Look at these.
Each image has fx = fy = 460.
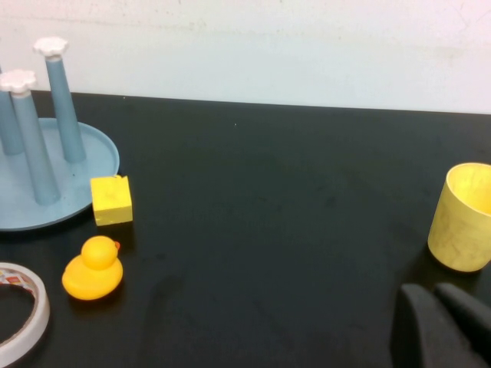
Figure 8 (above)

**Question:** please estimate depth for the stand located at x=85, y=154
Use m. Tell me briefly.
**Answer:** About 0.426 m.

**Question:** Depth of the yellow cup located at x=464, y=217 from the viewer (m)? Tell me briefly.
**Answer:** I'd estimate 0.344 m.

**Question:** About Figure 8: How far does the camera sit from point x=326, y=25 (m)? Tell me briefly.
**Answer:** 0.479 m.

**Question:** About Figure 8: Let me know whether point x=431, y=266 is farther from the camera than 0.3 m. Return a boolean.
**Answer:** True

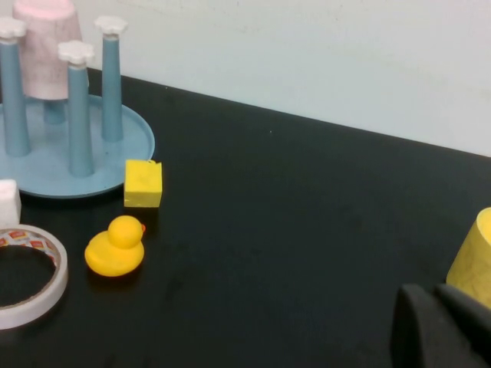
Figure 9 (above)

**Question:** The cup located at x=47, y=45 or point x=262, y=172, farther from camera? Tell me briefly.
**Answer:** My answer is point x=262, y=172.

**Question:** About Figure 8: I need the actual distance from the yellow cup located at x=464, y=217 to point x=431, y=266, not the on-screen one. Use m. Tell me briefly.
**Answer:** I'd say 0.053 m.

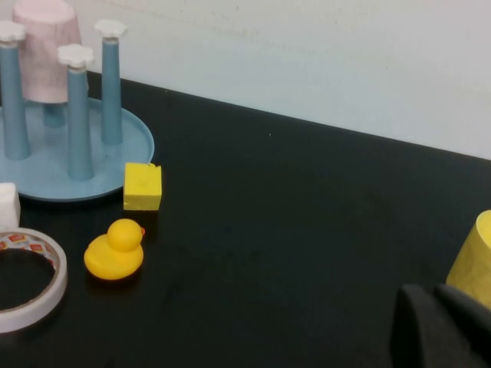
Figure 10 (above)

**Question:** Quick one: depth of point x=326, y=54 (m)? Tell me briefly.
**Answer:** Looks like 0.489 m.

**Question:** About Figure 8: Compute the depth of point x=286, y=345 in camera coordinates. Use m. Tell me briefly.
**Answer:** I'd say 0.311 m.

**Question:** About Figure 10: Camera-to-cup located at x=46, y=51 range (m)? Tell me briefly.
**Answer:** 0.358 m from the camera.

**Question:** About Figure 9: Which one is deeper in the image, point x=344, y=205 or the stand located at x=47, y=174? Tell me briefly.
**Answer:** Point x=344, y=205 is the farther one.

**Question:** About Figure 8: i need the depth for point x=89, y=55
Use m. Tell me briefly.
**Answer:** Looks like 0.488 m.

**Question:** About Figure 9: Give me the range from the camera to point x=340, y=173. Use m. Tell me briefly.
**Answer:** 0.469 m from the camera.

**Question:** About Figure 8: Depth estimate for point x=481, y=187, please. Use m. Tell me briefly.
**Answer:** Somewhere near 0.380 m.

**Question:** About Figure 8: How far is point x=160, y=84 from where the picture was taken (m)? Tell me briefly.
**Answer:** Looks like 0.512 m.

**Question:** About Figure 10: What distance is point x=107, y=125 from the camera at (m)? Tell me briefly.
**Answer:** It's 0.414 m away.

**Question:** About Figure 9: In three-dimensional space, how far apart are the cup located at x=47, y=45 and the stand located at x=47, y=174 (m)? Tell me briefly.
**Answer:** About 0.101 m.

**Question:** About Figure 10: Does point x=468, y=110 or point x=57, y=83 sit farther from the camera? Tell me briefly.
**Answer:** Point x=468, y=110, it's more distant.

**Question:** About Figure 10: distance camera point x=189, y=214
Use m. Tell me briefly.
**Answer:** Maybe 0.386 m.

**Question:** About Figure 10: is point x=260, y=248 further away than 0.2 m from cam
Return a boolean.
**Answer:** True

